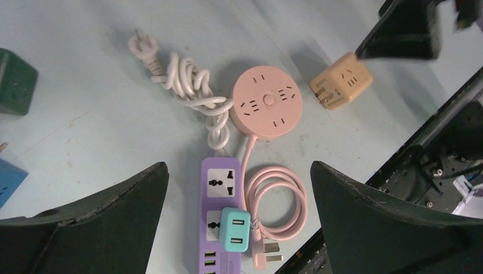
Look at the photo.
Query: Fingertips to the tan cube at (341, 88), what's the distance?
Result: around 244 millimetres
Query: Is the pink socket on the gripper's line, within 40 millimetres? Reply YES or NO.
Result: NO
Query: Looking at this frame, how far are the fingertips from the purple power strip?
Result: around 155 millimetres
Query: How far is it, along the gripper's heading, from the fingertips to the green cube at (15, 80)?
Result: around 127 millimetres
Query: What's the horizontal offset of the teal USB charger from the tool tip in this view?
Result: 7 millimetres left
Query: For alignment with the green cube at (15, 80), is a rightward move of the end effector required? Reply YES or NO.
Result: NO
